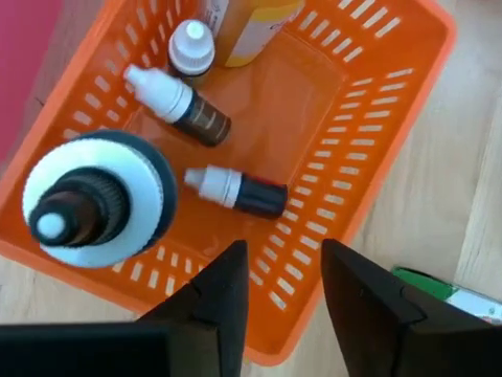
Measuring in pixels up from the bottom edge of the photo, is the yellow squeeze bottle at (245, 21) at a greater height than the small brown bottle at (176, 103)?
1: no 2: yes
2
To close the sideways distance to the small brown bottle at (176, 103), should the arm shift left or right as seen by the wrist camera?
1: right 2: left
2
